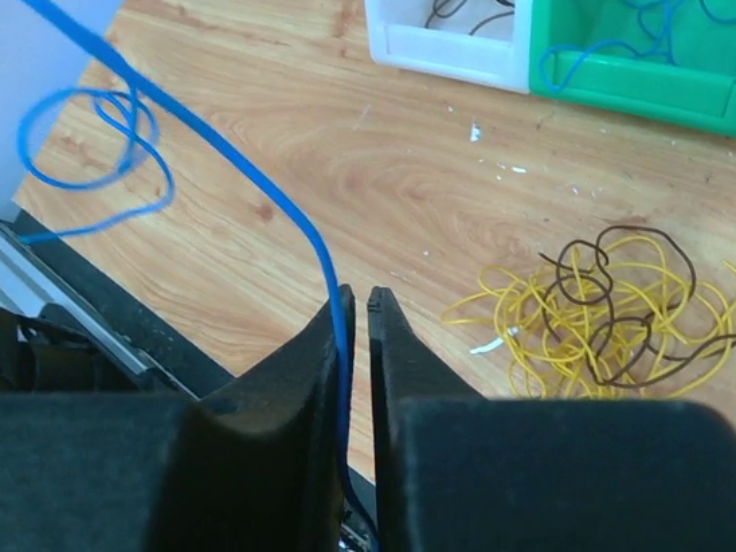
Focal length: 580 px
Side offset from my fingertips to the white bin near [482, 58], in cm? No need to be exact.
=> 6 right
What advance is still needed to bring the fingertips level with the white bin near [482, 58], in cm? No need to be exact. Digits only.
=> 22
